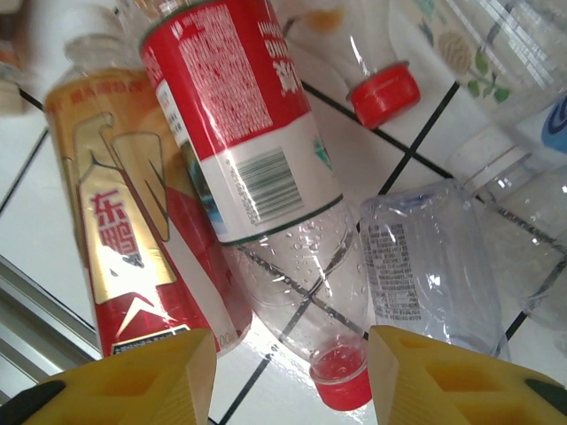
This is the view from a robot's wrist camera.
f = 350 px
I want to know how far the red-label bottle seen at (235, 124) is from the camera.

approximately 13.5cm

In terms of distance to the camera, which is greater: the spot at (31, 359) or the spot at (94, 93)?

the spot at (31, 359)

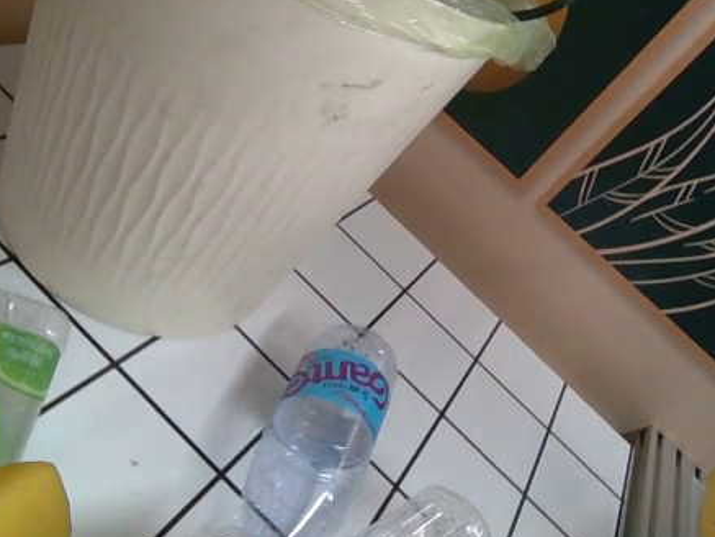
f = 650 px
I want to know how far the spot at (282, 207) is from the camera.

approximately 36.4cm

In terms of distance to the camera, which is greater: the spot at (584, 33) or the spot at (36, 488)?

the spot at (584, 33)

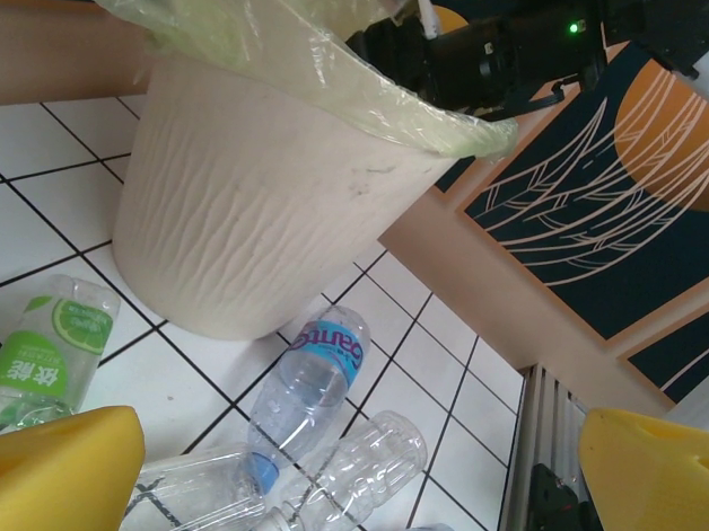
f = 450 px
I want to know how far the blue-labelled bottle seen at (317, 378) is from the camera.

approximately 39.4cm

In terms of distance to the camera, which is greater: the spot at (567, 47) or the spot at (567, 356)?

the spot at (567, 356)

